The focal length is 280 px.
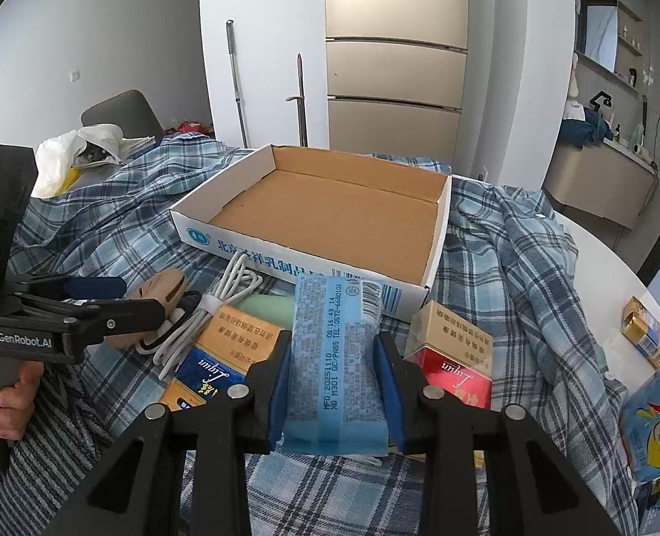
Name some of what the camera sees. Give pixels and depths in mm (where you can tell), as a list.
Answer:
- blue tissue packet (337,350): 102 mm
- red carton (451,355): 138 mm
- open cardboard box (287,259): 196 mm
- small gold box (646,332)

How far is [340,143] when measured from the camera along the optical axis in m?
1.079

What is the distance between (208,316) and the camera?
167 millimetres

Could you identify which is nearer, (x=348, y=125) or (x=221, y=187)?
(x=221, y=187)

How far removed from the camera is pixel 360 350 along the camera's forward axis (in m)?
0.101

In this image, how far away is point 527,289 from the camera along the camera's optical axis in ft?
0.595

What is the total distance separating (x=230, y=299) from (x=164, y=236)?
159 millimetres

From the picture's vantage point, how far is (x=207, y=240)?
23.0 cm

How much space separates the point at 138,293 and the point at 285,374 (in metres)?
0.152

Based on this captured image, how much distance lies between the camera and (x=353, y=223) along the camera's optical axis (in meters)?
0.279

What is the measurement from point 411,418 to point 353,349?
37 millimetres

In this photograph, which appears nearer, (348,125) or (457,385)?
(457,385)

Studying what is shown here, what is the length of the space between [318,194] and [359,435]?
27.7 cm

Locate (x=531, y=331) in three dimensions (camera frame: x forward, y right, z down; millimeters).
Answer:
(165, 148, 47)

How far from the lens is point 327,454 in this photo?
8.6 cm

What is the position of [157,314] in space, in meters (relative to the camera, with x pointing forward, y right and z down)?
(0.143, -0.102, 0.028)

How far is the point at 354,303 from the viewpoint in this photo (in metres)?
0.116
